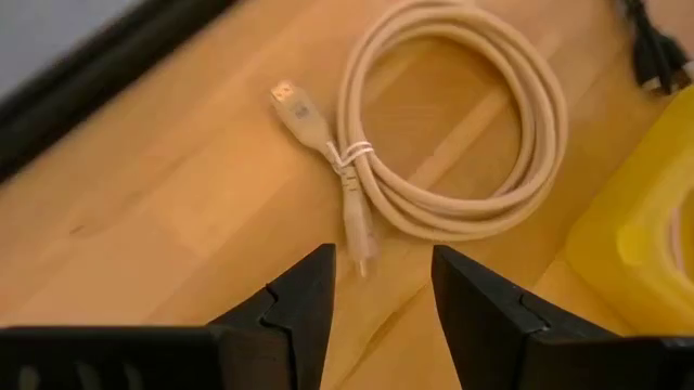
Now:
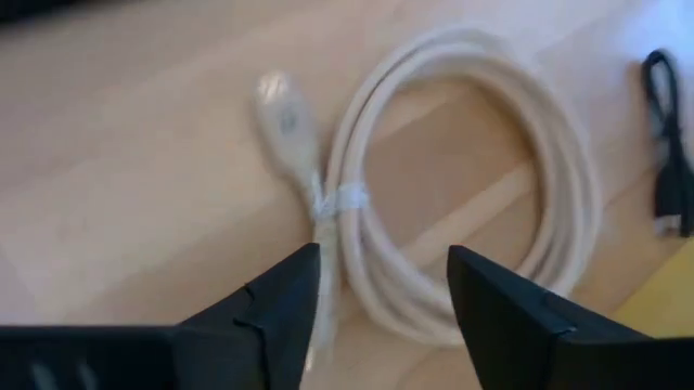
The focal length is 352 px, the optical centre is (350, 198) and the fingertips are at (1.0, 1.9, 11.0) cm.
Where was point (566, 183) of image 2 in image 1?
[533, 94]
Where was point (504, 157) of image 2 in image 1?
[478, 85]
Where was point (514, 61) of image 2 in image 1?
[464, 9]
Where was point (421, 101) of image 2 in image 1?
[395, 65]
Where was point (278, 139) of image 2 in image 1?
[297, 125]
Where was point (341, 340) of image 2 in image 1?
[384, 251]
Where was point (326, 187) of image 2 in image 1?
[340, 148]
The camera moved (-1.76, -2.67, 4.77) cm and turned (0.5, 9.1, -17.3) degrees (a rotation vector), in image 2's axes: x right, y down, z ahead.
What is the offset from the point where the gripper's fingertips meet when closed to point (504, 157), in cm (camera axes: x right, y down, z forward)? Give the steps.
Same point in image 1: (478, 85)
Lens distortion: small
Without the rotation = (478, 85) rotated by (-0.5, -9.1, 17.3) degrees = (444, 127)
Parallax in x = 444 - 504 = -60 px
Pixels from centre = 444 - 350 = 94 px
Depth = (focal length * move right - pixels from centre * move ahead) / parallax = (352 * (-1.76) - 94 * 4.77) / (-60) = (-619.52 - 448.38) / (-60) = -1067.9 / (-60) = 17.8 cm
Right of the camera = (x - centre x) * depth / focal length = (504 - 350) * 17.8 / 352 = 7.8 cm
Down from the camera = (y - centre y) * depth / focal length = (157 - 198) * 17.8 / 352 = -2.1 cm
From the fingertips = (right, down, depth) - fingertips = (7.8, -2.1, 17.8) - (1.0, 1.9, 11.0) = (6.8, -4.0, 6.8) cm
If I closed now, would that point be between the fingertips? no
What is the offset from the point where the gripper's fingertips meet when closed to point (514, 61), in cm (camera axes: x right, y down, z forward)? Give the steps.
Same point in image 1: (464, 9)
Lens distortion: small
Without the rotation = (464, 9) rotated by (-0.5, -9.1, 17.3) degrees = (452, 54)
Parallax in x = 452 - 514 = -62 px
Pixels from centre = 452 - 350 = 102 px
Depth = (focal length * move right - pixels from centre * move ahead) / parallax = (352 * (-1.76) - 102 * 4.77) / (-62) = (-619.52 - 486.54) / (-62) = -1106.06 / (-62) = 17.8 cm
Right of the camera = (x - centre x) * depth / focal length = (514 - 350) * 17.8 / 352 = 8.3 cm
Down from the camera = (y - centre y) * depth / focal length = (61 - 198) * 17.8 / 352 = -6.9 cm
From the fingertips = (right, down, depth) - fingertips = (8.3, -6.9, 17.8) - (1.0, 1.9, 11.0) = (7.3, -8.8, 6.8) cm
If I closed now, would that point be between the fingertips? no
